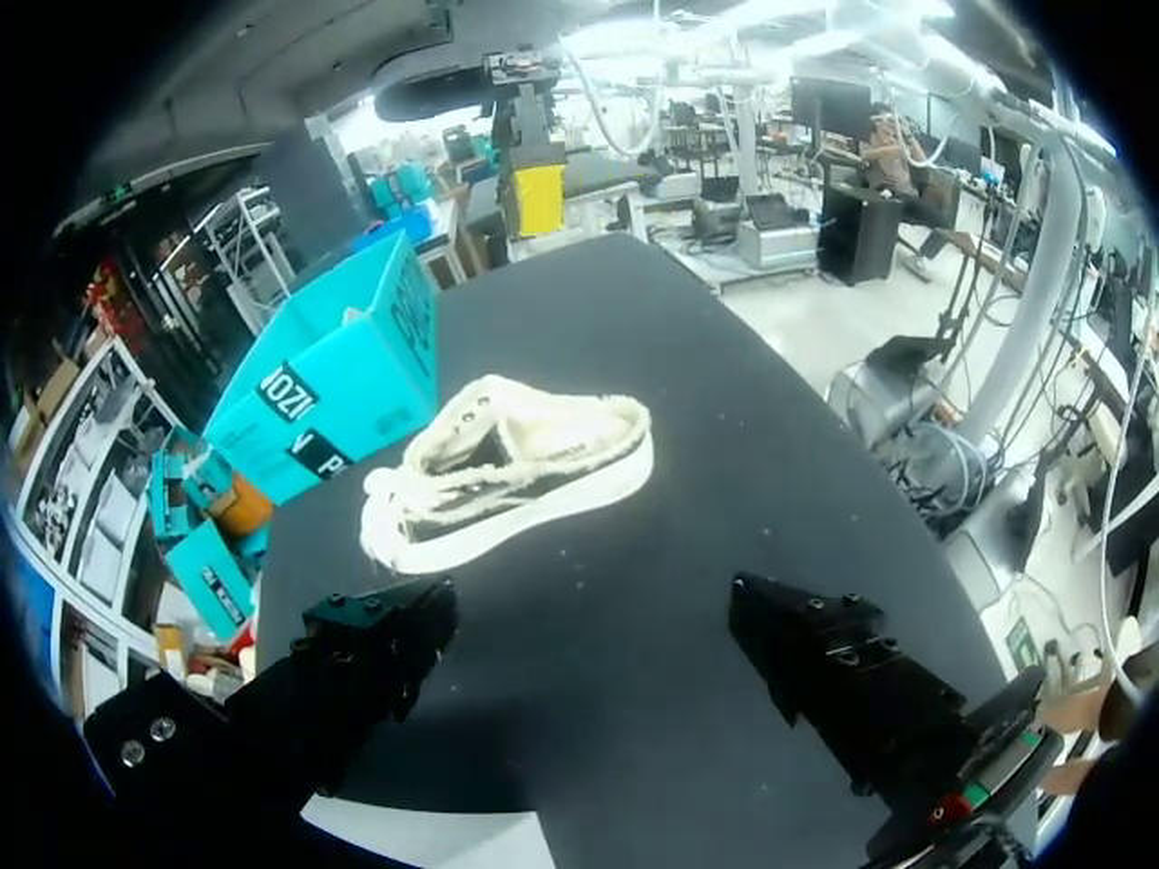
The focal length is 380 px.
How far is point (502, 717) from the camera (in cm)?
21.4
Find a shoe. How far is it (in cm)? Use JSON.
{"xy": [529, 442], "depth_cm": 31.8}
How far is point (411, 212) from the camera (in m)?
1.111
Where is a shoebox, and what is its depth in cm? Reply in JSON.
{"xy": [335, 381], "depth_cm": 32.6}
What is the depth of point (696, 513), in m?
0.286
